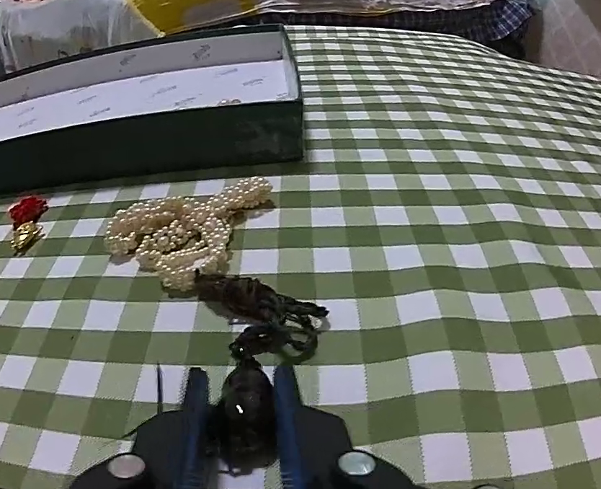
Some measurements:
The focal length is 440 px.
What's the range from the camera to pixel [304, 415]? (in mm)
88 millimetres
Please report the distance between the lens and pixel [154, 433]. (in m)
0.080 metres
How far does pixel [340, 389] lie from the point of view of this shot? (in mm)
128 millimetres
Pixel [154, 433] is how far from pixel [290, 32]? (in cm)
59.6 centimetres
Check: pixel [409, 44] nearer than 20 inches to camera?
Yes
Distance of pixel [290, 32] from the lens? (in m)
0.571 metres
